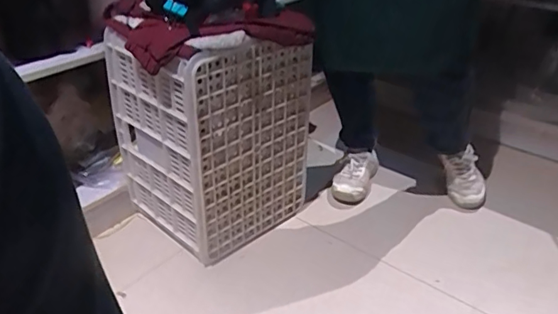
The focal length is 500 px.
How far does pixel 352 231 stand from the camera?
1.270 metres

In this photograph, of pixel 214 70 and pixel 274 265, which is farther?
pixel 274 265

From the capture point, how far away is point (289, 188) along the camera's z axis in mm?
1264

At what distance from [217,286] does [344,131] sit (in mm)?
604

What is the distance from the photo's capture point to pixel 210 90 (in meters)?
0.954

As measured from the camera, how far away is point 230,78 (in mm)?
971

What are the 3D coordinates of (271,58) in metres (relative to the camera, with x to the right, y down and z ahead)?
(-0.015, -0.202, 1.029)

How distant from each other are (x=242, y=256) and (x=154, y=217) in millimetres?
241

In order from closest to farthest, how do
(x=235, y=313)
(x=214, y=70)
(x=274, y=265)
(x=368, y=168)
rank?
(x=214, y=70) < (x=235, y=313) < (x=274, y=265) < (x=368, y=168)

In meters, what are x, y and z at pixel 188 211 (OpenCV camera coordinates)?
(-0.198, 0.119, 1.104)

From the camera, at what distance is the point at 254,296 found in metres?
1.094

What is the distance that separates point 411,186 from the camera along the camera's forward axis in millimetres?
1458

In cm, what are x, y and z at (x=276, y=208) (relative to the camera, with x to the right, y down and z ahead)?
(-0.6, 12.9, 126.3)

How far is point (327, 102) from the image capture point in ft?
4.936

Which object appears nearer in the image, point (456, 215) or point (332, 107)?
point (456, 215)

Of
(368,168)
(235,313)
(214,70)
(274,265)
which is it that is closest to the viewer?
(214,70)

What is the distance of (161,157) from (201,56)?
28.7 cm

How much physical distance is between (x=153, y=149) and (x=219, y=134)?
0.588 feet

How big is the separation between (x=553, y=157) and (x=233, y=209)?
0.906 metres

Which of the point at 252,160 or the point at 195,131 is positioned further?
the point at 252,160

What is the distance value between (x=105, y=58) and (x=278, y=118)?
15.66 inches

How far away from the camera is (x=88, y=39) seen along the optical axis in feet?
3.596

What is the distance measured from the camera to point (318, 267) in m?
1.162
